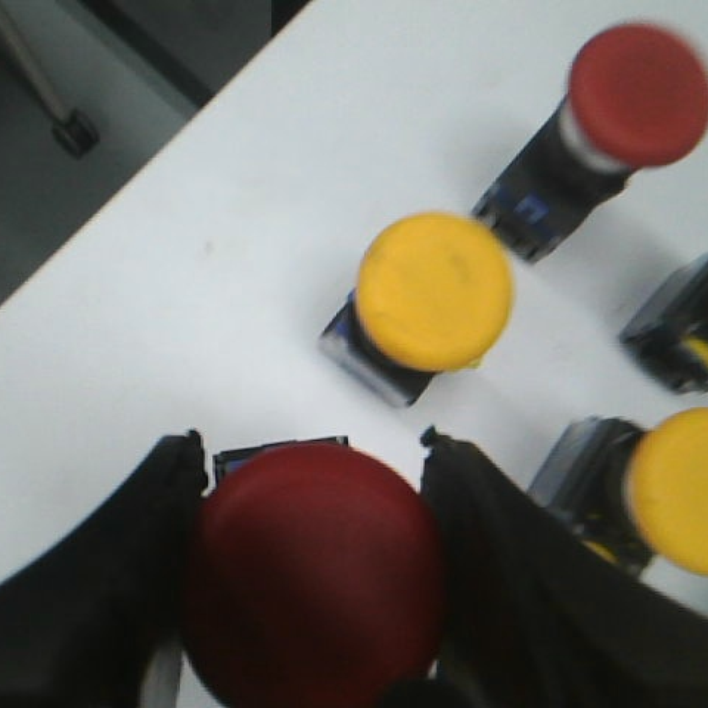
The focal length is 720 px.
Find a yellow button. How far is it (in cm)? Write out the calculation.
Position in the image: (435, 280)
Endpoints: (433, 213), (433, 370)
Span in pixels = 370 - 213 = 157 px
Physical span: about 3.8 cm
Depth = focal length * physical span / span in pixels = 720 * 3.8 / 157 = 17.4 cm
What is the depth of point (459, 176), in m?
0.260
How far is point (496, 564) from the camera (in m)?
0.087
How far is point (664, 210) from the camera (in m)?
0.263
